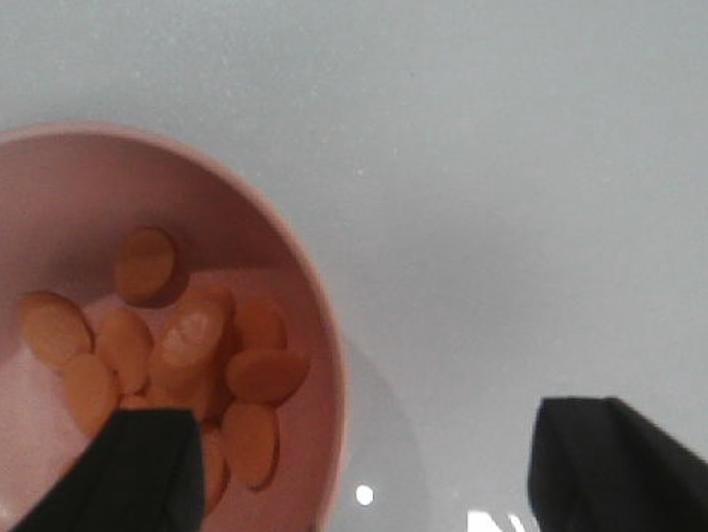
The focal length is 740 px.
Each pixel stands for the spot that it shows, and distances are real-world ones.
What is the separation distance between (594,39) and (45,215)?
174 millimetres

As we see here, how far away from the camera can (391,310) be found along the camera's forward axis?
0.229m

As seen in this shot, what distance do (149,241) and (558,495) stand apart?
5.92 inches

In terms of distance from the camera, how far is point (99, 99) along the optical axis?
0.239 m

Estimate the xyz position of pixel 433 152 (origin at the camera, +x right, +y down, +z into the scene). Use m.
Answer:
(0.025, -0.036, 0.233)

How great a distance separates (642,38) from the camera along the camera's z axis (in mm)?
232

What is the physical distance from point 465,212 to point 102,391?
12.3 centimetres

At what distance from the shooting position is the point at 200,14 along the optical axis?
24.1 cm

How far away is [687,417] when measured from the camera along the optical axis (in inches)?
8.69

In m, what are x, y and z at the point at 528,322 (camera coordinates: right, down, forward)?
(0.053, 0.017, 0.226)

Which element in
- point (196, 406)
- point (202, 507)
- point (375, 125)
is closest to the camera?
point (202, 507)

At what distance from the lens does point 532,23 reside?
0.235 m

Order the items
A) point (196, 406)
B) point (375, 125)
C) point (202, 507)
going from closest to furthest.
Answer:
1. point (202, 507)
2. point (196, 406)
3. point (375, 125)

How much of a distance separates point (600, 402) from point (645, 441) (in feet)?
0.045

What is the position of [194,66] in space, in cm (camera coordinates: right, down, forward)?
(-5.1, -6.4, 23.8)

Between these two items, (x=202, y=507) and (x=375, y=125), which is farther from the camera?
(x=375, y=125)

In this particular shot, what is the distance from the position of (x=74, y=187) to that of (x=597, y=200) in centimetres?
15.4

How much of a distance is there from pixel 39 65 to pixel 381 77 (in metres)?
0.112

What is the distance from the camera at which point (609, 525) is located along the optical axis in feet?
0.289

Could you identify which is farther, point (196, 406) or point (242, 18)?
point (242, 18)

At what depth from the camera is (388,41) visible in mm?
237

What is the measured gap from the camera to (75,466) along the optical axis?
0.310ft
